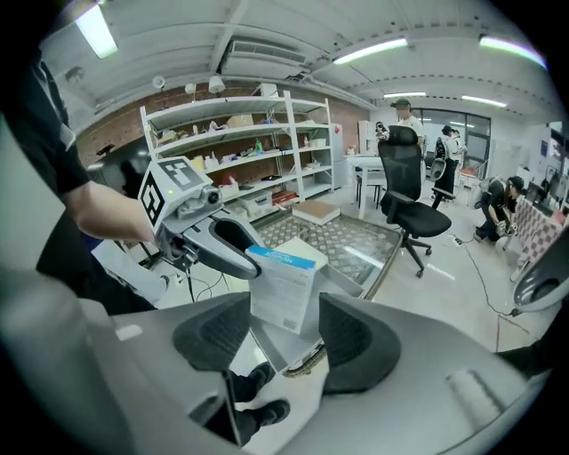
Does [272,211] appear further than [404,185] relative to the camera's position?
Yes

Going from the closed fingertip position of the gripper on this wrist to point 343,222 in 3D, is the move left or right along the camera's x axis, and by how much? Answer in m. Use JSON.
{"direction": "right", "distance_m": 0.293}

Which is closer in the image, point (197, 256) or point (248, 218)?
point (197, 256)

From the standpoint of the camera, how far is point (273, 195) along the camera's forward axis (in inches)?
98.64

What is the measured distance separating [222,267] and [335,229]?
54.2 cm

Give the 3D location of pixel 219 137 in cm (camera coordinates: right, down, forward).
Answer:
(-89.7, -123.8, 152.1)

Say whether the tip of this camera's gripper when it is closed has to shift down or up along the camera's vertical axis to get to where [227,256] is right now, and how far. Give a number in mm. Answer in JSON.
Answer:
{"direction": "up", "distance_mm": 21}

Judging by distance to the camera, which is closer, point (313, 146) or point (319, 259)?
point (319, 259)

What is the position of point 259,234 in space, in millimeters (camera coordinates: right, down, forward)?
(-131, 32, 672)

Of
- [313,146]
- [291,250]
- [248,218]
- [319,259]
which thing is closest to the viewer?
[319,259]

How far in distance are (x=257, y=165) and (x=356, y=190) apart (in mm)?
1915

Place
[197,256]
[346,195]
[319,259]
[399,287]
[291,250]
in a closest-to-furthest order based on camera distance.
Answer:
[197,256]
[319,259]
[291,250]
[399,287]
[346,195]

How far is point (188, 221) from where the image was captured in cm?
14.5

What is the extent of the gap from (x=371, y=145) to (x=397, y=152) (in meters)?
4.379

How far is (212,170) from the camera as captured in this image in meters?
1.479

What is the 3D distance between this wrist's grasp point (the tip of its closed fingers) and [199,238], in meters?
0.106

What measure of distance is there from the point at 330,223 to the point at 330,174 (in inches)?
102.02

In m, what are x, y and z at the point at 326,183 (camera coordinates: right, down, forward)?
(0.978, -1.041, 2.981)

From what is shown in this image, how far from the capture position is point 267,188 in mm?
2641

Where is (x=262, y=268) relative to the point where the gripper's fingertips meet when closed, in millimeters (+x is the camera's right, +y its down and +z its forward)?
(-20, -3, 53)

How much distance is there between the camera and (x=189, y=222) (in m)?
0.145

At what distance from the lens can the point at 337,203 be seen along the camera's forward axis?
7.880 feet

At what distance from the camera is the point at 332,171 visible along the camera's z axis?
2.741 m

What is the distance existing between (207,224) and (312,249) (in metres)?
0.286

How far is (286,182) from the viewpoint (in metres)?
2.838

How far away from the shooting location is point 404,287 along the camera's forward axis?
824 millimetres

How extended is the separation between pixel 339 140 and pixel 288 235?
3.029 m
